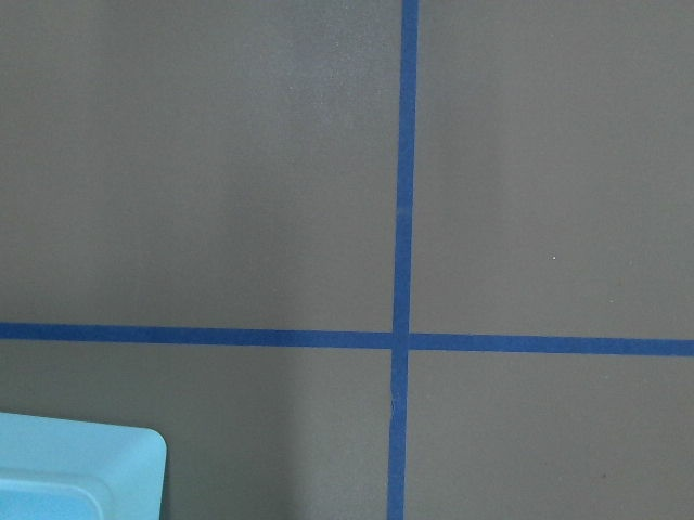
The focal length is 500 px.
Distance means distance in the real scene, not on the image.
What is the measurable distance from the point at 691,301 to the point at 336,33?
0.276 meters

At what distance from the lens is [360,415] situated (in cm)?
30.5

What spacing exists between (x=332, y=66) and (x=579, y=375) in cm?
24.4

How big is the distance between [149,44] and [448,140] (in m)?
0.194

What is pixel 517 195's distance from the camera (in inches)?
12.15

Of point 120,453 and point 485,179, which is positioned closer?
point 120,453

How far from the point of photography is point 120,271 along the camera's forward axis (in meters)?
0.305

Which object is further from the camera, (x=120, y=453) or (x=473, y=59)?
(x=473, y=59)

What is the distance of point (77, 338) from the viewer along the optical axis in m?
0.303

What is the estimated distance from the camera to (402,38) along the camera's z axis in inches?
12.20

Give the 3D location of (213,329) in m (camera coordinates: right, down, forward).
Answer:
(-0.082, 0.044, 0.305)

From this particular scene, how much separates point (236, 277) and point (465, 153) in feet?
0.525

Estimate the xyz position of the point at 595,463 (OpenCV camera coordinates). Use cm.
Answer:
(15.2, 12.6, 30.6)

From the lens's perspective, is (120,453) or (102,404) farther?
(102,404)

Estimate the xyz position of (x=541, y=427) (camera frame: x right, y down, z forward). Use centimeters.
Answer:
(11.9, 10.4, 30.6)

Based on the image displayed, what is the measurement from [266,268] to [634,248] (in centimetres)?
22.8

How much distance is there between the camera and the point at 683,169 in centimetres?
31.0

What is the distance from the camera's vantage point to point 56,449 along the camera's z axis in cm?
24.5

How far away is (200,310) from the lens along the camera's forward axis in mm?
305

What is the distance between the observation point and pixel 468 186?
30.8 centimetres

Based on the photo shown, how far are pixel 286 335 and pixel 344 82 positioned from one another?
159 mm
